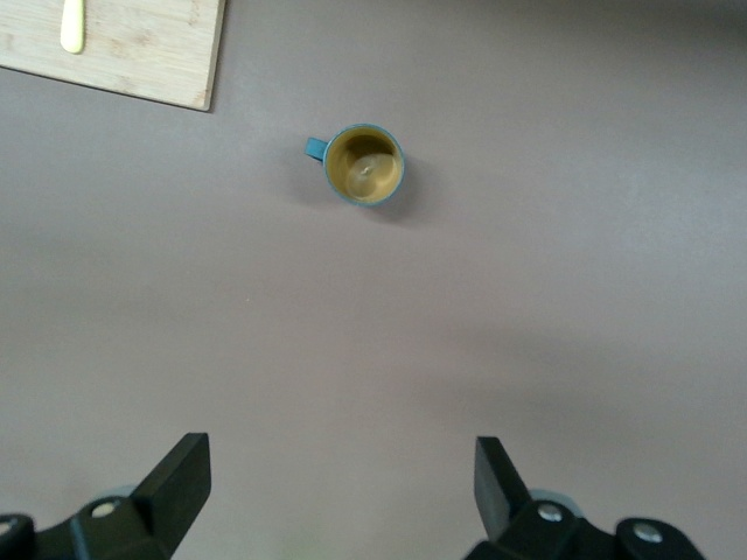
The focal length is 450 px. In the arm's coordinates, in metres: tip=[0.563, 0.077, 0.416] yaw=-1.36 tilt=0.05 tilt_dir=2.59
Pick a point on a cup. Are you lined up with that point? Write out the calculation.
Cup: at (362, 160)
Where the gripper would land: (375, 280)
Offset right in the image: about -0.012 m
Offset up in the image: about 0.144 m
Image right, in the arm's axes = (cos(yaw), sin(yaw)) = (cos(-1.36), sin(-1.36)) = (0.209, -0.978)
Image up, in the arm's axes = (-sin(yaw), cos(yaw)) = (0.978, 0.209)
Move = offset right * image right + offset up * image up = -0.012 * (0.209, -0.978) + 0.144 * (0.978, 0.209) = (0.138, 0.042) m
Target = tip + move = (0.563, 0.077) + (0.138, 0.042) = (0.701, 0.119) m
Length of the move = sqrt(0.138^2 + 0.042^2) = 0.144 m
Lined up (within 0.02 m)? 0.144 >= 0.02, so no
